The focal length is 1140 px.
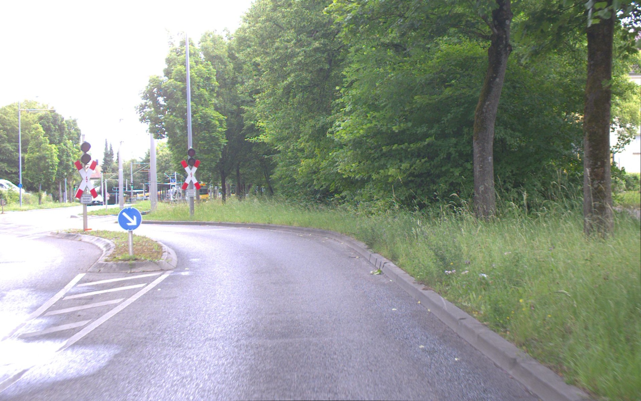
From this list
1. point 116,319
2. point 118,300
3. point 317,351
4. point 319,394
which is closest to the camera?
point 319,394

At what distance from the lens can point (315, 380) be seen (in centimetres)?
848

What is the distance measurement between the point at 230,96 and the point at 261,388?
55.5 metres

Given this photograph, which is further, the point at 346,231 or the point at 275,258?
the point at 346,231

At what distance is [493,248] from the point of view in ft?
53.1

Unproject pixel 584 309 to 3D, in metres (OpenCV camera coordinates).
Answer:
(2.30, 0.98, 9.91)

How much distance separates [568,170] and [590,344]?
16.9 m

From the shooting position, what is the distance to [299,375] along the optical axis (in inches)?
346

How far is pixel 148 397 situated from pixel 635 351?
11.1ft

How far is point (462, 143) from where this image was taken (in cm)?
2423

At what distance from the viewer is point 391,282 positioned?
16037mm

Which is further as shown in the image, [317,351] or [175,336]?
[175,336]

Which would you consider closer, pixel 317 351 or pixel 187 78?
pixel 317 351

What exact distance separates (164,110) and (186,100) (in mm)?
2077

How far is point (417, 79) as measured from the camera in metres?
24.7

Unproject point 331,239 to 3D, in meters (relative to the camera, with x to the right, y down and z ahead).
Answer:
(0.31, 0.99, 26.75)

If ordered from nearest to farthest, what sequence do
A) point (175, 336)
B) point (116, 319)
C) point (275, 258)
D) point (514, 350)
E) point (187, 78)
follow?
1. point (514, 350)
2. point (175, 336)
3. point (116, 319)
4. point (275, 258)
5. point (187, 78)

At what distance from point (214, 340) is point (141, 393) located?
9.10ft

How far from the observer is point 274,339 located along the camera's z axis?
1070 cm

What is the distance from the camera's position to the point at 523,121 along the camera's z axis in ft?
80.4

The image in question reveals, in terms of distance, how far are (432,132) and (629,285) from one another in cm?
1418

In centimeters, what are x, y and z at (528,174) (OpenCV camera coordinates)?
(453, -47, 2461)

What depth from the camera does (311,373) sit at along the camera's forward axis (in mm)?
8870
